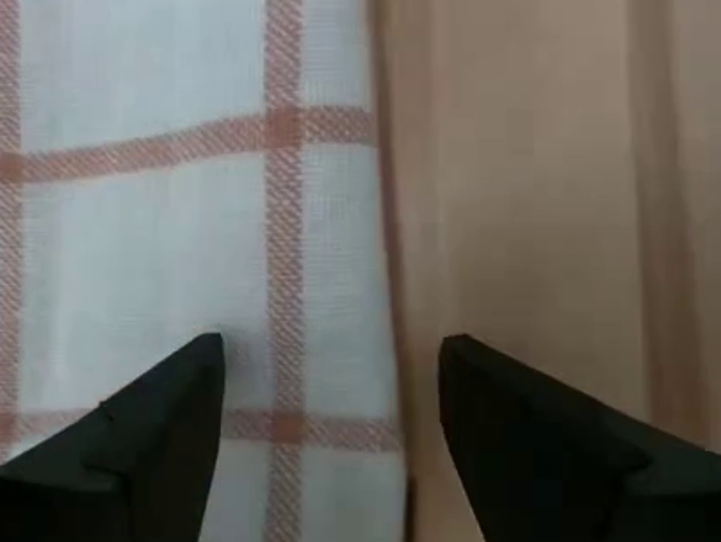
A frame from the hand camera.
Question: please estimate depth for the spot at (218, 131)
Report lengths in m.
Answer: Around 0.112 metres.

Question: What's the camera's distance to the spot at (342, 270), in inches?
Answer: Estimated at 4.2 inches.

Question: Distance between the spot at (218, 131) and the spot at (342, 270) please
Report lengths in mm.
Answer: About 37 millimetres, straight-line.

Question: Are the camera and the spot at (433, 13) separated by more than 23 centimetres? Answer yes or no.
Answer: no

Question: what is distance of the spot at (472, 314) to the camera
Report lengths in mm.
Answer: It's about 111 millimetres away.

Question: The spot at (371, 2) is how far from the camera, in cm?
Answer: 11.6 centimetres from the camera.

